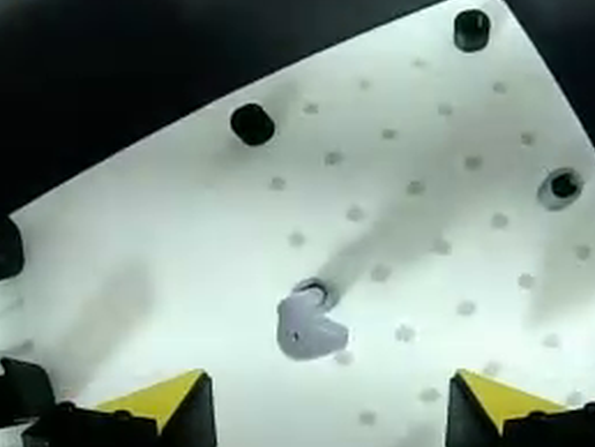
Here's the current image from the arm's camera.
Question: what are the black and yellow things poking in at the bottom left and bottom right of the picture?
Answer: the gripper's fingers

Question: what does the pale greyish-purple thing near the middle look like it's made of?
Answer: it looks like it's made of smooth plastic.

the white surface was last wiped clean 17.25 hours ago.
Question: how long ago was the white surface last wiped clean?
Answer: it was last wiped clean 17.25 hours ago.

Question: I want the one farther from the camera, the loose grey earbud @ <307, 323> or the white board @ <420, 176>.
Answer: The white board

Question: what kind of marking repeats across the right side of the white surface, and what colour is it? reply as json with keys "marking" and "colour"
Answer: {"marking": "dots", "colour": "grey"}

